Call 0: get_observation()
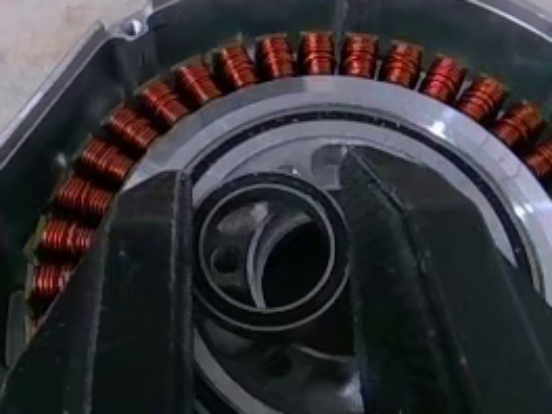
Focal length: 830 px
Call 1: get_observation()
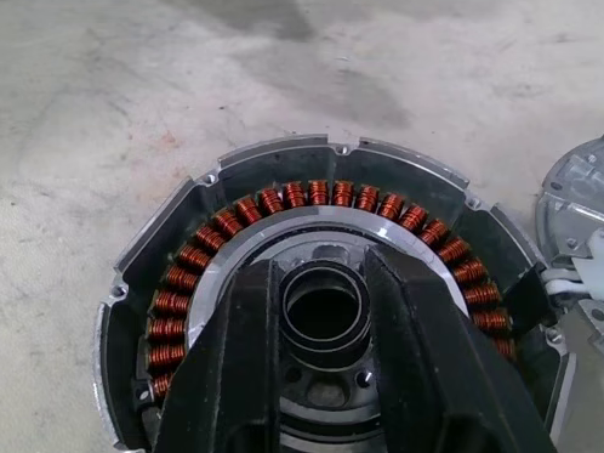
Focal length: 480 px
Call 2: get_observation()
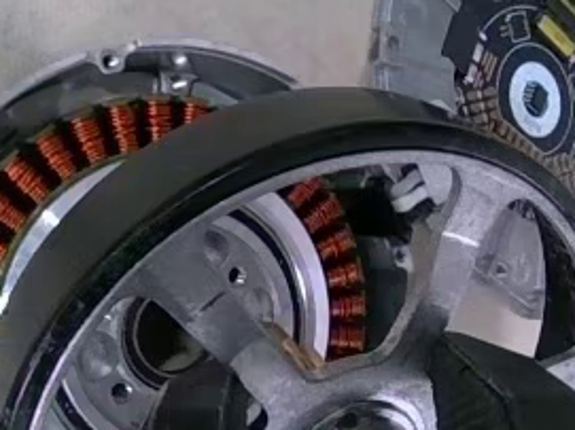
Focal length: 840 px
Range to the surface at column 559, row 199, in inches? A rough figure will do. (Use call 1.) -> 4
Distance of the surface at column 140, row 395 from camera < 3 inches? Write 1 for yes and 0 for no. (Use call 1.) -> 0
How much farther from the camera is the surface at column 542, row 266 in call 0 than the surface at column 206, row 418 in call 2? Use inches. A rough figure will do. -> 1
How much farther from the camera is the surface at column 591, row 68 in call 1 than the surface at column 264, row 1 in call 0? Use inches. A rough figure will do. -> 2
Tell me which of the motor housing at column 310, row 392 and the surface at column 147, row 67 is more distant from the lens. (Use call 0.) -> surface at column 147, row 67
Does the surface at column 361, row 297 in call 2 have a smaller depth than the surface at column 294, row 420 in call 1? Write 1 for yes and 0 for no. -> 0
